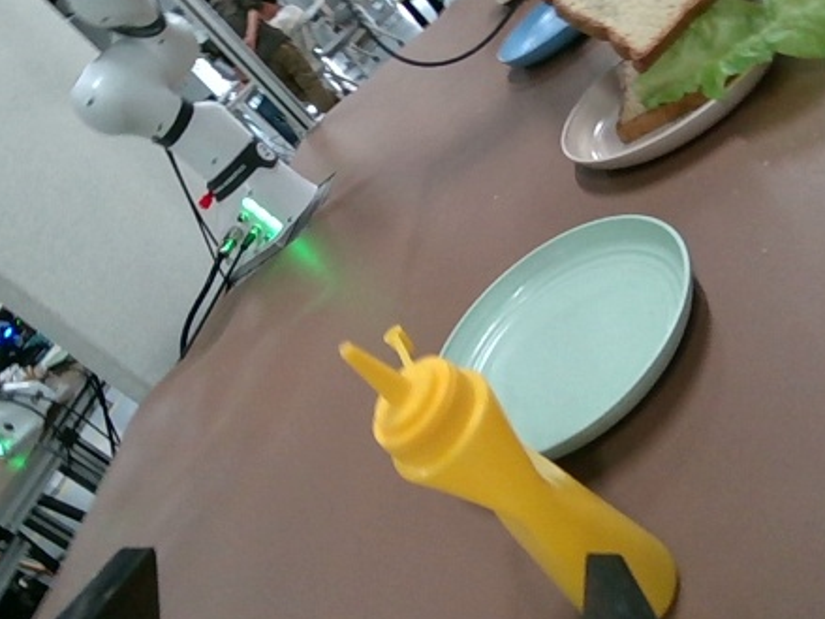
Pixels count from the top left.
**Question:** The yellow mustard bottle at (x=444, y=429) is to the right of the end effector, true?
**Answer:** yes

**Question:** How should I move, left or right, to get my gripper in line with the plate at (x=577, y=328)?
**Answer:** right

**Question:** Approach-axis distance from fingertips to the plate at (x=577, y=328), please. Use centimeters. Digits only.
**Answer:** 31.1

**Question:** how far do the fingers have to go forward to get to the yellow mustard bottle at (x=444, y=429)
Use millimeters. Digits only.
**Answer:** 86

